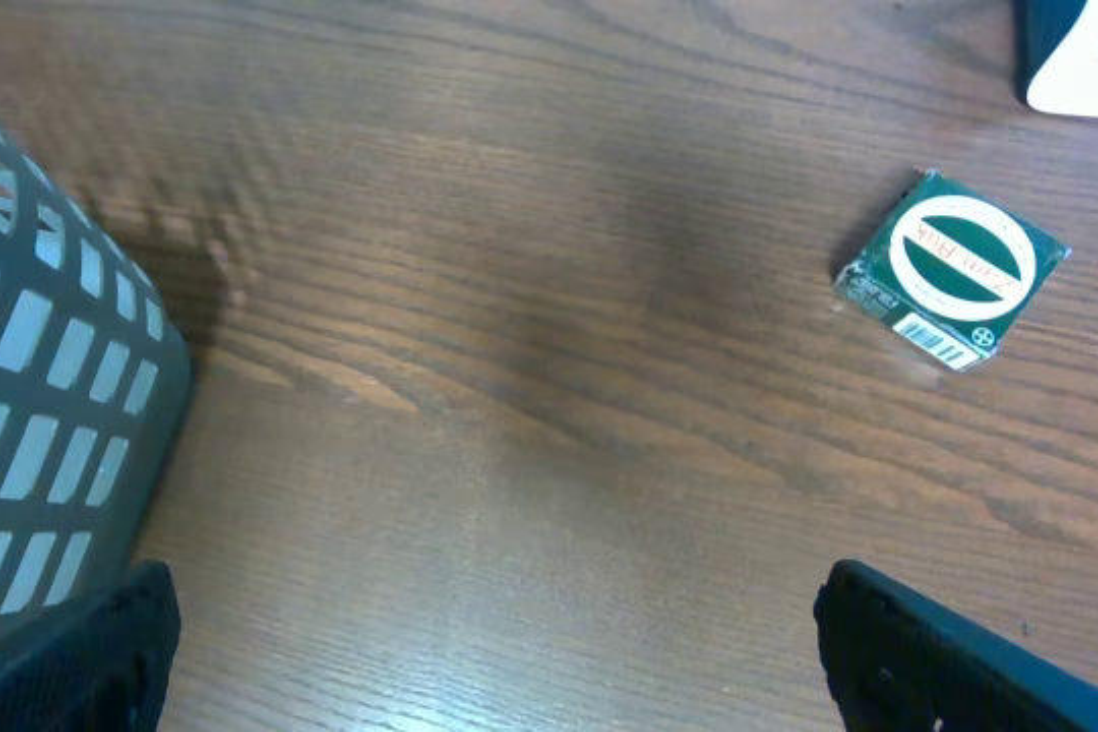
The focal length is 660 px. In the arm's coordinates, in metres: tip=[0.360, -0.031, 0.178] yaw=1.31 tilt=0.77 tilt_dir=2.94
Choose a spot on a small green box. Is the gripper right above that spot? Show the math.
Small green box: at (954, 265)
Spot straight below the gripper: (516, 589)
Gap right in the image: about 0.184 m
Gap up in the image: about 0.130 m
Image right, in the arm's axes = (cos(yaw), sin(yaw)) = (cos(1.31), sin(1.31)) = (0.258, 0.966)
Image up, in the arm's axes = (-sin(yaw), cos(yaw)) = (-0.966, 0.258)
Move = gap right * image right + gap up * image up = 0.184 * (0.258, 0.966) + 0.130 * (-0.966, 0.258) = (-0.078, 0.211) m
New position = tip + move = (0.360, -0.031) + (-0.078, 0.211) = (0.282, 0.180) m
Distance to move = sqrt((-0.078)^2 + 0.211^2) = 0.225 m
Lined up (within 0.02 m)? 0.225 >= 0.02, so no
